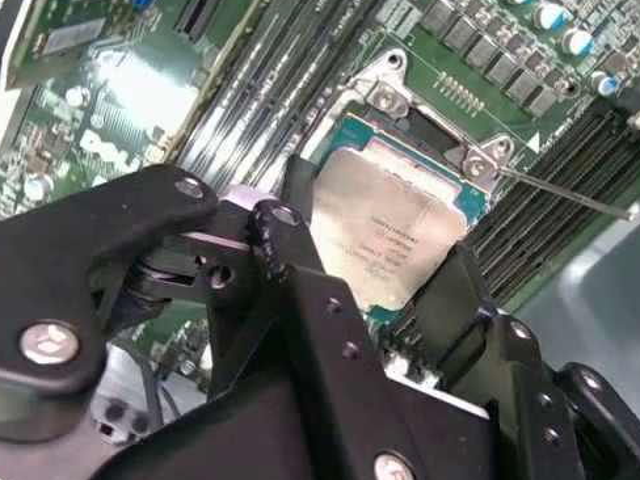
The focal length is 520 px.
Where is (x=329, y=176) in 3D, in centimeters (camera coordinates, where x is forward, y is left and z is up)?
(14.0, -0.3, 1.7)

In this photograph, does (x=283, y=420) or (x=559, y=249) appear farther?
(x=559, y=249)

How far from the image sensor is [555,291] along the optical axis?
23.4 centimetres

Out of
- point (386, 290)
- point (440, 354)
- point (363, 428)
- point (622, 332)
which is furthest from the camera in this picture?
point (622, 332)

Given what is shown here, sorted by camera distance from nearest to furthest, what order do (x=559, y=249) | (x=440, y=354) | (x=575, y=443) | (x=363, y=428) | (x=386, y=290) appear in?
1. (x=363, y=428)
2. (x=575, y=443)
3. (x=440, y=354)
4. (x=386, y=290)
5. (x=559, y=249)

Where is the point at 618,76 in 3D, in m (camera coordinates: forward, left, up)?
(0.195, -0.115, 0.063)

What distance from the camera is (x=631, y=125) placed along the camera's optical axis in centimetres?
19.0

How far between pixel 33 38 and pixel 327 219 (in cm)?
8.8

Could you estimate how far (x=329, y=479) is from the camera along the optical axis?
0.205ft

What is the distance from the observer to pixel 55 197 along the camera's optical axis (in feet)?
0.757

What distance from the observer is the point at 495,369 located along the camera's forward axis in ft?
0.351

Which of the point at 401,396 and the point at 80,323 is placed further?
the point at 401,396

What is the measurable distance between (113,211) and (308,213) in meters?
0.048

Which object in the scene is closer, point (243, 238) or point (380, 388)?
point (380, 388)

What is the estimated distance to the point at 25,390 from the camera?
0.057 meters

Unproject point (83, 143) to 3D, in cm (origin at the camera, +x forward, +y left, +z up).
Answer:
(21.8, 9.8, 4.0)

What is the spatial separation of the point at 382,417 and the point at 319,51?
0.158 m

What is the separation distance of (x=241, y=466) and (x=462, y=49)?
17.5cm

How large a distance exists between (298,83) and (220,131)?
0.037 meters

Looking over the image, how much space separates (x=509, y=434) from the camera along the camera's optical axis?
0.085 m

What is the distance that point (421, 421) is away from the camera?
0.084 m

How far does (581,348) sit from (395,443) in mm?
167

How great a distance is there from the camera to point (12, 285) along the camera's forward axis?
6.7cm
